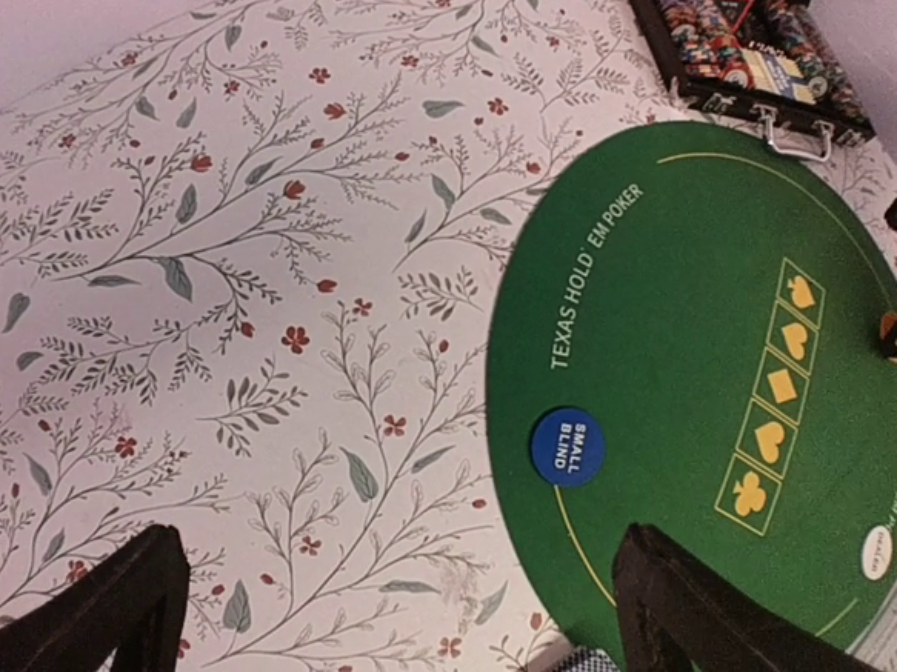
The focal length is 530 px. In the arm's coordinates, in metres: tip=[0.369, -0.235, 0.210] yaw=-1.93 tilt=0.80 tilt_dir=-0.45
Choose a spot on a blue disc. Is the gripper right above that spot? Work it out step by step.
Blue disc: pixel (566, 442)
Going straight down, the gripper lands at: (369, 509)
Gap right in the picture ~ 0.119 m
Gap up in the picture ~ 0.037 m
Picture right, in the arm's axes = (cos(yaw), sin(yaw)) = (cos(-1.93), sin(-1.93)) = (-0.352, -0.936)
Picture up, in the arm's axes = (-sin(yaw), cos(yaw)) = (0.936, -0.352)
Move = gap right * picture right + gap up * picture up = 0.119 * (-0.352, -0.936) + 0.037 * (0.936, -0.352) = (-0.007, -0.124) m
Target = tip + move = (0.369, -0.235) + (-0.007, -0.124) = (0.362, -0.359) m
Length of the move = sqrt((-0.007)**2 + (-0.124)**2) = 0.124 m
Lined up (within 0.02 m)? 0.124 >= 0.02, so no
